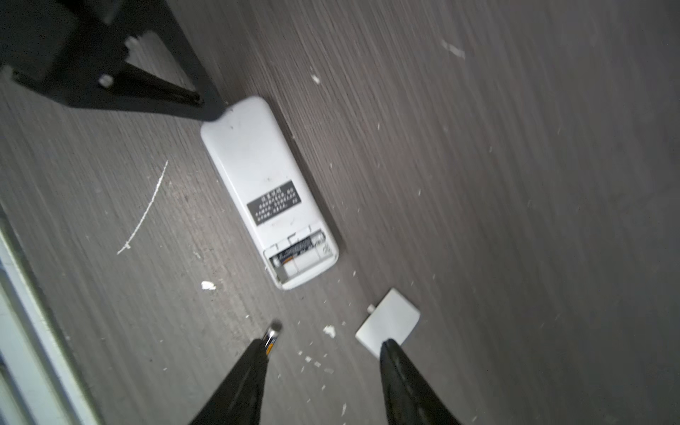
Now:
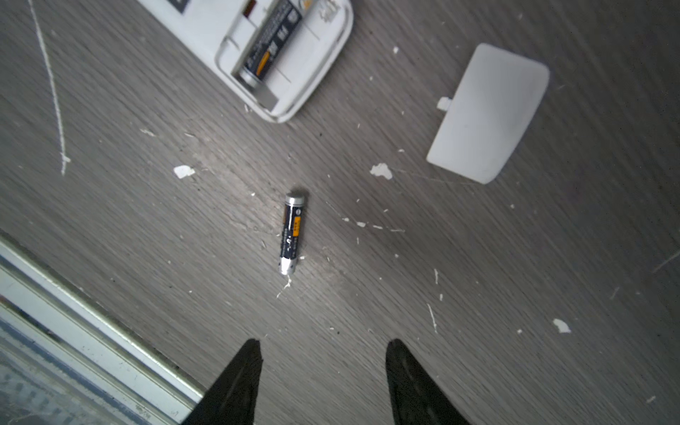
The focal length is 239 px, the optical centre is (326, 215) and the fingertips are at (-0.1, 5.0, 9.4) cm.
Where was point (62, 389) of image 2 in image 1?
out of view
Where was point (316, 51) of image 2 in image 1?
[317, 262]
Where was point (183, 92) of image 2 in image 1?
[232, 244]
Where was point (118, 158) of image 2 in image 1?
[166, 260]
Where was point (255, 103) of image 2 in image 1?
[274, 276]
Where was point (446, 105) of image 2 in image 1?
[372, 309]
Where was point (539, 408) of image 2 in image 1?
out of view
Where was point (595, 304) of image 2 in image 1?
out of view
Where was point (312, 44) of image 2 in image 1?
[315, 258]
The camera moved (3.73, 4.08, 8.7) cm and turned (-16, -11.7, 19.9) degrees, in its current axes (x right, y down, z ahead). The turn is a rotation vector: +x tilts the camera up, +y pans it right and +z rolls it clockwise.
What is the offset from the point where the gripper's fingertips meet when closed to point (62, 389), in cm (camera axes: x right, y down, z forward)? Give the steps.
Same point in image 1: out of view, so can't triangulate
Depth: about 18.4 cm
Right of the camera: about -20.5 cm
Down from the camera: about 12.7 cm
Offset = (right, down, depth) - fingertips = (-20.5, 12.7, 18.4) - (-0.1, 5.0, 9.4) = (-20.4, 7.7, 9.0) cm
Between the fingers? no
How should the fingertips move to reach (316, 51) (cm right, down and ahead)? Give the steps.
Same point in image 1: (317, 262)
Lens distortion: small, but non-square pixels can throw off triangulation
Depth: about 9.4 cm
Right of the camera: about -0.4 cm
Down from the camera: about -6.1 cm
Offset = (right, down, depth) - fingertips = (-0.4, -6.1, 9.4) - (-0.1, 5.0, 9.4) = (-0.3, -11.1, 0.0) cm
Between the fingers? no
